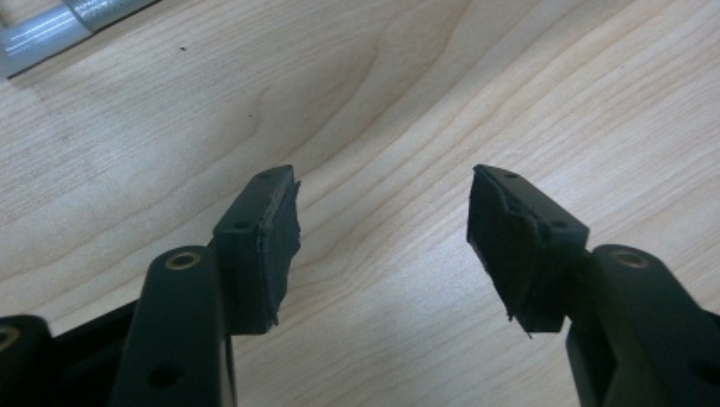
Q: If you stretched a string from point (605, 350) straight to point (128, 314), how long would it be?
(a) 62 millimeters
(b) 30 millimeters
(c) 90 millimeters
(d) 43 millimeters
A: c
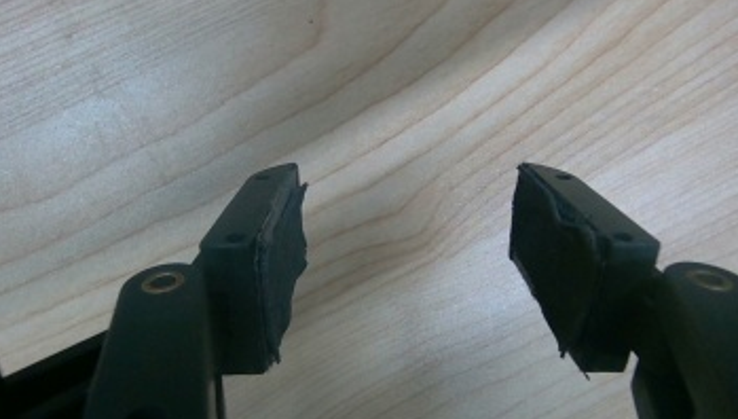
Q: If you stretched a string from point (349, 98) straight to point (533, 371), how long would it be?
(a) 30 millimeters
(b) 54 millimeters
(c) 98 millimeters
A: c
